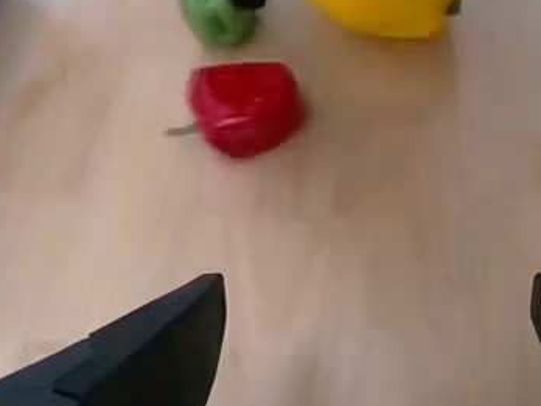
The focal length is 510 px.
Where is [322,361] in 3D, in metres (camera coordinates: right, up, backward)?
(0.015, -0.044, -0.139)

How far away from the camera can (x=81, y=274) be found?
0.176 m

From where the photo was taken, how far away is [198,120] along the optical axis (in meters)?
0.166

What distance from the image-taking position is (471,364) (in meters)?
0.127

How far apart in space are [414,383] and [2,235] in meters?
0.152

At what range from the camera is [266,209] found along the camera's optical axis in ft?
0.550

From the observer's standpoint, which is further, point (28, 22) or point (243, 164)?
point (28, 22)

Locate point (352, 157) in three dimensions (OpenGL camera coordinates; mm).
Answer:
(28, 15, -168)

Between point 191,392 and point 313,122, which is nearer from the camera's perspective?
point 191,392

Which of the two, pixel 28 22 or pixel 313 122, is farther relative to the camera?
pixel 28 22

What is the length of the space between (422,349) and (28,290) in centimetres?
13.0

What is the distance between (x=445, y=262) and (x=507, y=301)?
2.0 cm

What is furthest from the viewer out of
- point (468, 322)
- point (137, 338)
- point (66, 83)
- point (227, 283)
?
point (66, 83)

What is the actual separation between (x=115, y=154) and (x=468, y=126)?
0.128 m

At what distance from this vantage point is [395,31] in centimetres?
17.0

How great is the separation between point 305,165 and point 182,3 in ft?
0.254

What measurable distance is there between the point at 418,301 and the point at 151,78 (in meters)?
0.139

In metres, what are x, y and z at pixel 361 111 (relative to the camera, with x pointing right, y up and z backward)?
(0.032, 0.032, -0.176)

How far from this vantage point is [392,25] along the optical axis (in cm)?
16.7

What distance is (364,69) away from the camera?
0.605 feet

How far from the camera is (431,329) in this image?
0.442 ft

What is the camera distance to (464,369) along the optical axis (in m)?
0.127

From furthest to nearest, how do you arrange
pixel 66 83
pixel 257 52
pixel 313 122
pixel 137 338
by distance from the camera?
pixel 66 83 > pixel 257 52 > pixel 313 122 > pixel 137 338
